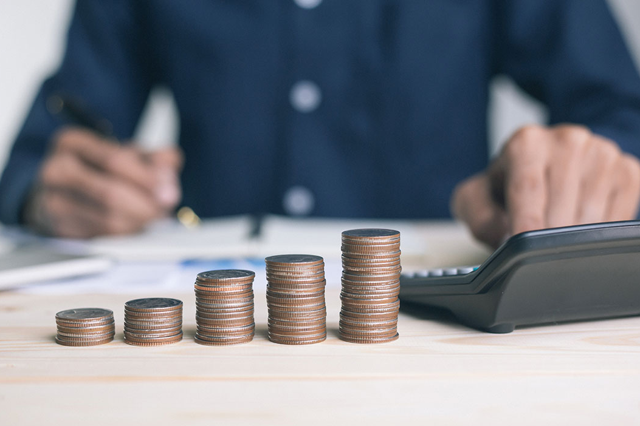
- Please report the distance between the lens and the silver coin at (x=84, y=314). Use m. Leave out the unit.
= 0.36
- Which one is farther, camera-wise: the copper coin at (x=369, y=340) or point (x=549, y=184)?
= point (x=549, y=184)
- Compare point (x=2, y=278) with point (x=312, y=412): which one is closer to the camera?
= point (x=312, y=412)
